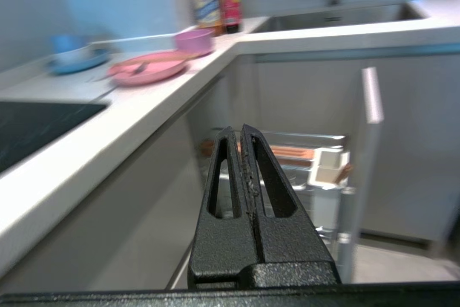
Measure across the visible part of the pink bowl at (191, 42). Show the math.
Actual size ≈ 9.9 cm
Opposite edges: (175, 42), (212, 42)
Size in pixels = 212 - 175 = 37 px
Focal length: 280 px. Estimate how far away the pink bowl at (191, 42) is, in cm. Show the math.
Distance = focal length × actual size / size in pixels = 280 × 9.9 / 37 = 74.9 cm
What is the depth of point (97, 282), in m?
0.443
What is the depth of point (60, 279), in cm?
37.5
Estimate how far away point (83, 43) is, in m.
0.817
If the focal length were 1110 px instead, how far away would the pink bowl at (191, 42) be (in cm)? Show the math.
Distance = focal length × actual size / size in pixels = 1110 × 9.9 / 37 = 297.0 cm
